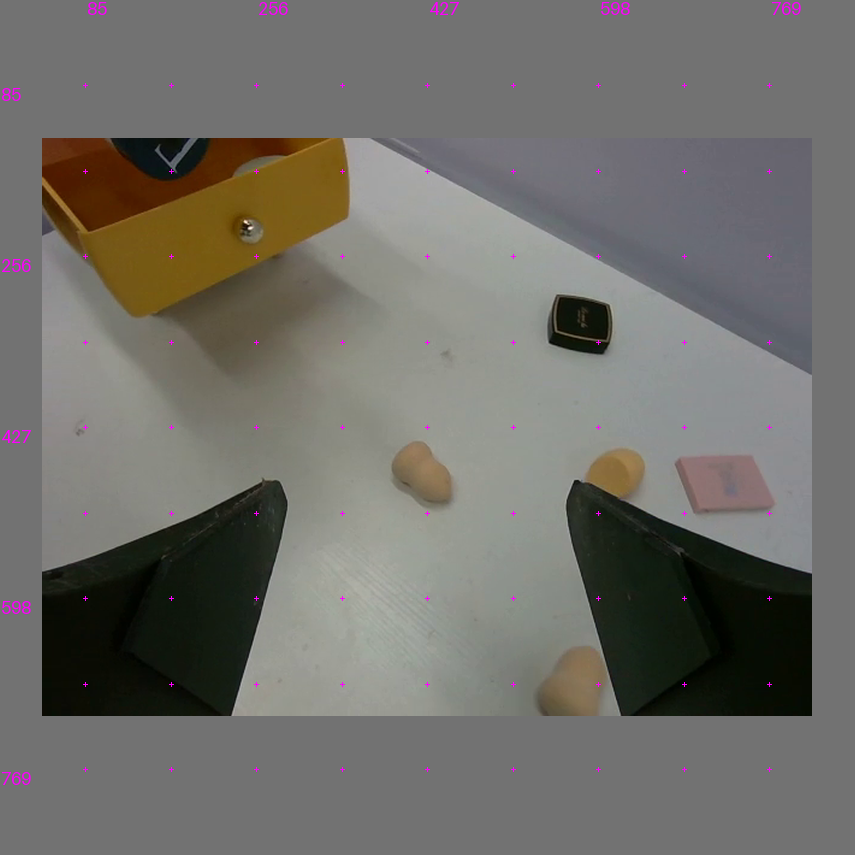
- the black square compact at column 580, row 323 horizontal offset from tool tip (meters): right: 0.17
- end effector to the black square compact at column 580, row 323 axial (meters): 0.34
